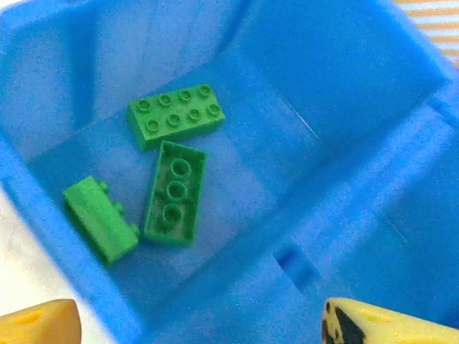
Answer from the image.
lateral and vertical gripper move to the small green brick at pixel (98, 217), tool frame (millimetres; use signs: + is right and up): [-56, -34]
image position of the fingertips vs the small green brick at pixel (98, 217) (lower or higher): lower
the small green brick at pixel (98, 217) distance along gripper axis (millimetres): 103
